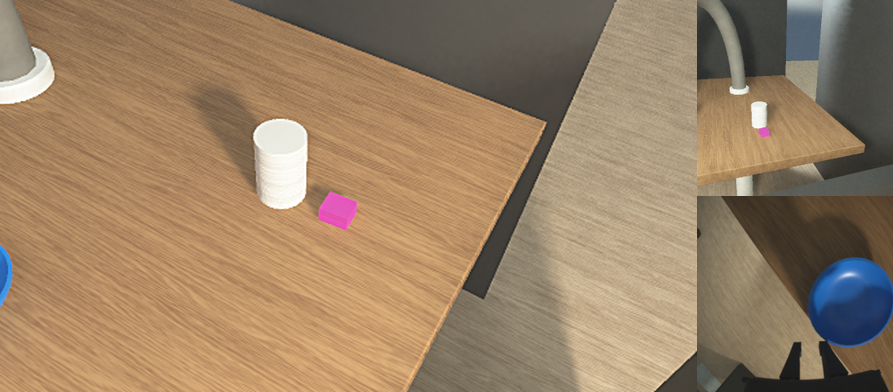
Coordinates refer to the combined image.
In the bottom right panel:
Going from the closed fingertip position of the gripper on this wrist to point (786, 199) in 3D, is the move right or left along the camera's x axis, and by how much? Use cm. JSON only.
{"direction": "left", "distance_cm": 3.1}

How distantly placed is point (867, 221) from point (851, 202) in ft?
0.113

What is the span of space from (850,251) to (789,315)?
0.819 meters

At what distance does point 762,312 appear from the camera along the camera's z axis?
957 mm

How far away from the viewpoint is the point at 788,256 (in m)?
0.148

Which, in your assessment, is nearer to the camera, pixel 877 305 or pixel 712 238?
pixel 877 305

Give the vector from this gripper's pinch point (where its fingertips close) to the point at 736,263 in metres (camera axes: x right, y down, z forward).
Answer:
(-0.507, -0.318, 0.786)

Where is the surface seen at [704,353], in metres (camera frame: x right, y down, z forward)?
(-1.337, 0.867, 1.296)

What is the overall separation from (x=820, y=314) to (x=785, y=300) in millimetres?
767

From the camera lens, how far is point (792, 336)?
3.104 feet

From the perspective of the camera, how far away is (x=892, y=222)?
11.1 cm

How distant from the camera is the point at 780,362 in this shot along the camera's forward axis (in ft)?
3.358

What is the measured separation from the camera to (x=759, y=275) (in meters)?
0.905

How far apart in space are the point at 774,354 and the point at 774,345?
11.2cm

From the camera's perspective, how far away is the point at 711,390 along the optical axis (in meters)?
1.147

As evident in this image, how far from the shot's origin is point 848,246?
5.18 inches

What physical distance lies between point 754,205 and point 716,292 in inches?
44.53

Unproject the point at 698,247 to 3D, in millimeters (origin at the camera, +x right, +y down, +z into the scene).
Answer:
(-1065, -506, 993)

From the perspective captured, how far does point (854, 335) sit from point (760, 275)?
86.0 centimetres

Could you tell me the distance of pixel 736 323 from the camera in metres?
1.037

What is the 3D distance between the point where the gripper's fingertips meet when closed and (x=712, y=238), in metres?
1.308

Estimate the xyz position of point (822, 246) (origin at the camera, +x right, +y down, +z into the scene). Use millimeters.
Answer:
(34, -57, 138)

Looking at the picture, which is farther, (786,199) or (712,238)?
(712,238)
